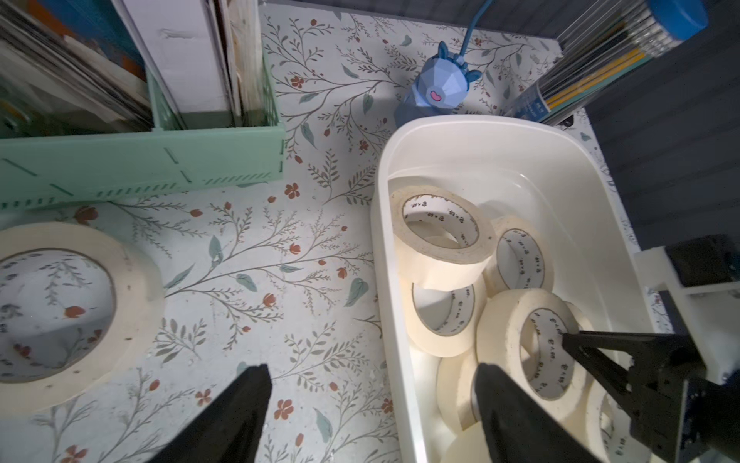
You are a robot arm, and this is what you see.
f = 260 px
Please estimate how far the tape roll located at [445, 269] lies ahead of the gripper tips along its pointing axis. (Unit: cm) Answer in a sentence. -> The forward distance from the fingertips along the tool axis to the tape roll located at [445, 269] is 13.5 cm.
How far should the hand move laterally to line up with the tape roll located at [445, 269] in cm? Answer in a sentence. -> The sideways correction needed to align the end effector with the tape roll located at [445, 269] is 7.0 cm right.
